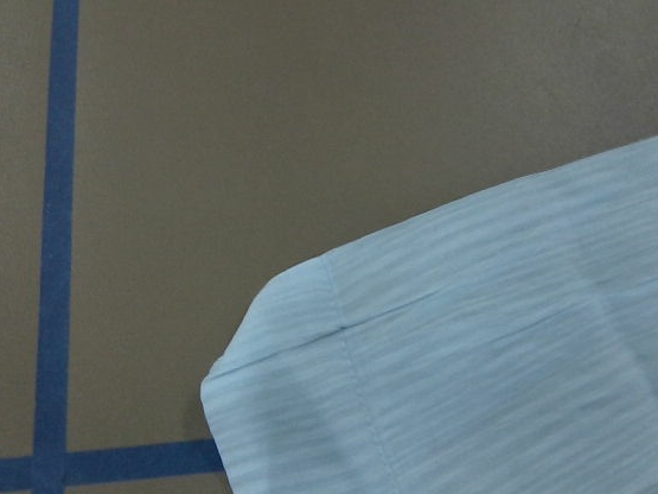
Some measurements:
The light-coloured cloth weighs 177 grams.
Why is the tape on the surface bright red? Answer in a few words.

It's actually blue, not red.

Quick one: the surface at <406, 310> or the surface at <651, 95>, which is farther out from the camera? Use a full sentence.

Between the surface at <651, 95> and the surface at <406, 310>, the one lying at greater depth is the surface at <651, 95>.

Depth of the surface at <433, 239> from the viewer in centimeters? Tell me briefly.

The surface at <433, 239> is at a depth of 19.1 cm.

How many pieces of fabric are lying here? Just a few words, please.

Just one piece.

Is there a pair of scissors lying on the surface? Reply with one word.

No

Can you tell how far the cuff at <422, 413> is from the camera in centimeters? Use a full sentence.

In camera coordinates, the cuff at <422, 413> has a depth of 17.4 cm.

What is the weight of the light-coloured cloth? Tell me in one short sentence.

The cloth weighs 177 grams.

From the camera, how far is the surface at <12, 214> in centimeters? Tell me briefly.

The depth of the surface at <12, 214> is 18.8 cm.

